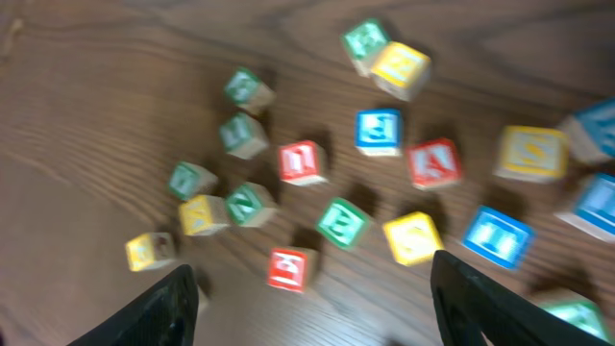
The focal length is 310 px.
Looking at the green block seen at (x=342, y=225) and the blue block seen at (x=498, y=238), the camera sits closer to the blue block.
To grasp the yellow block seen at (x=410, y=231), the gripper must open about 3.3 cm.
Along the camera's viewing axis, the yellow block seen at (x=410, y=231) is 21.9 cm out.
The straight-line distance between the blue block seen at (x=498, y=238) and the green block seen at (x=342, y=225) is 10.3 cm.
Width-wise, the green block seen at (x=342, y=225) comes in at 3.2 cm.
